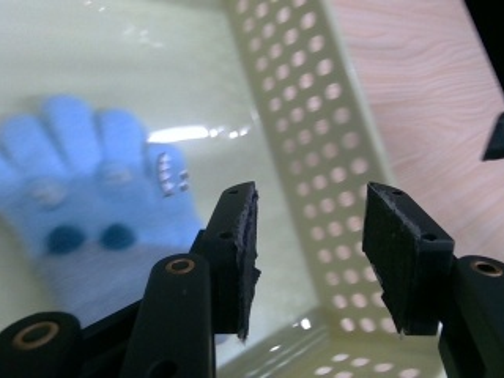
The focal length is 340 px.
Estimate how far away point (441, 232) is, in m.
0.07
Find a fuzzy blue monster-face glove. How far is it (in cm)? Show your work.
Location: (81, 185)
Opposite edges: (26, 246), (150, 144)
Span in the image = sqrt((150 - 26)**2 + (246 - 144)**2) = 161 px
Real span ~ 7.2 cm
Depth = focal length * real span / span in the image = 340 * 7.2 / 161 = 15.2 cm
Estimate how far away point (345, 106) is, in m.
0.19
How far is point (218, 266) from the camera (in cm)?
7.3
